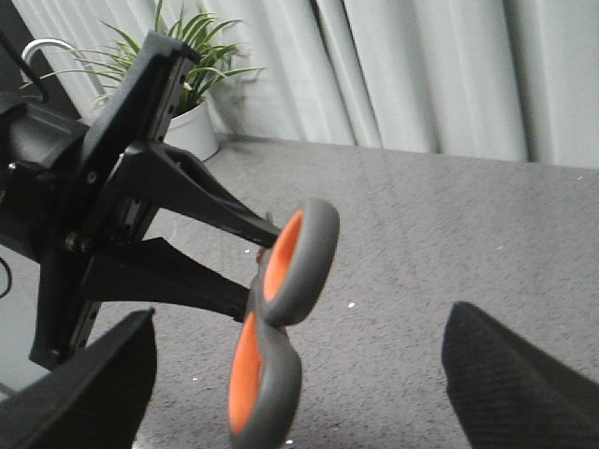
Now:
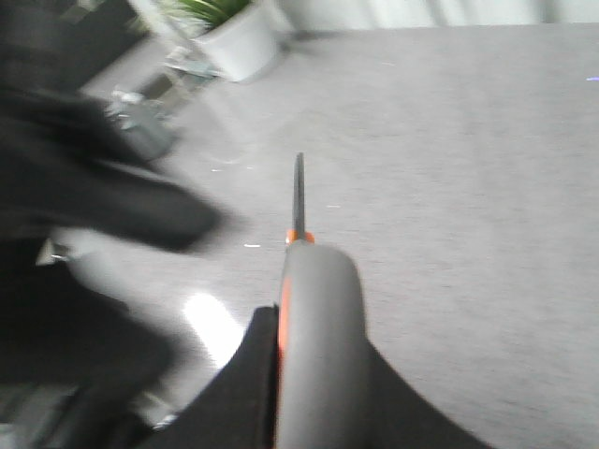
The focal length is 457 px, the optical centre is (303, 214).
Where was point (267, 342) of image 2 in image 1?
on the gripper
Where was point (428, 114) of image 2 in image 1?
[347, 209]
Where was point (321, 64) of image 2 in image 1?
[255, 162]
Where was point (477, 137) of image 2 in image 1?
[386, 228]
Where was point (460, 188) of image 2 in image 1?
[372, 266]
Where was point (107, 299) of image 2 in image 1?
moved
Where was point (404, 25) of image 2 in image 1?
[328, 142]
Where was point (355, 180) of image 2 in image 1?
hidden
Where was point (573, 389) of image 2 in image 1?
hidden
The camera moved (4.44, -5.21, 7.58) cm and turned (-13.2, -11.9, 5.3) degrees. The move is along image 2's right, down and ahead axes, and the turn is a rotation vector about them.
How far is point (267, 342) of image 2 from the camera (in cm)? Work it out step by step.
In image 1: it moves with the camera, so can't triangulate
Estimated depth ≈ 9.3 cm
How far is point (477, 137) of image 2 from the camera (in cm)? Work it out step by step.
In image 1: (386, 228)
Lens distortion: small
Without the rotation = (386, 228) rotated by (13.2, 11.9, -5.3) degrees = (489, 106)
Parallax in y = 106 - 137 = -31 px
Pixels from centre = 106 - 214 = -108 px
Depth = (focal length * move down - pixels from centre * move ahead) / parallax = (457 * (-5.21) - (-108) * 7.58) / (-31) = (-2380.97 - (-818.64)) / (-31) = -1562.33 / (-31) = 50.4 cm
